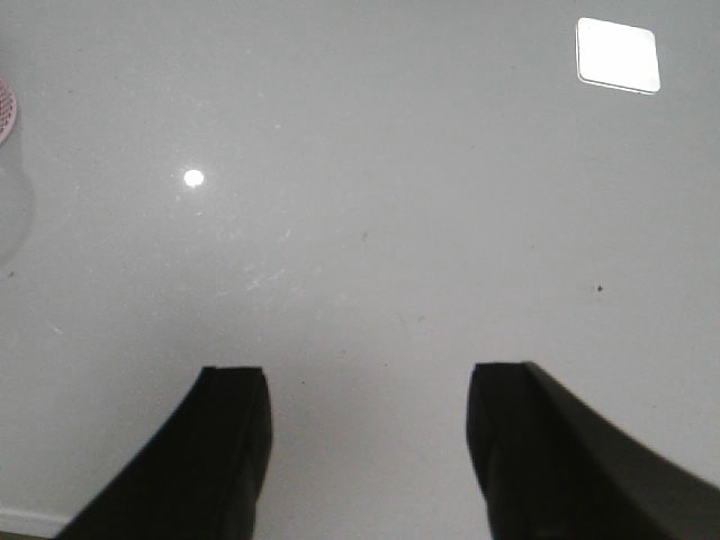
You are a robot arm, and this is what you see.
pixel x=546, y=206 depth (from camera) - 366 mm
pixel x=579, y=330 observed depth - 332 mm
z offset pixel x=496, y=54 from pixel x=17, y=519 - 158 mm
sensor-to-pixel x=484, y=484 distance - 103 mm
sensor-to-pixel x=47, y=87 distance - 362 mm
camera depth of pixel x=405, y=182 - 362 mm
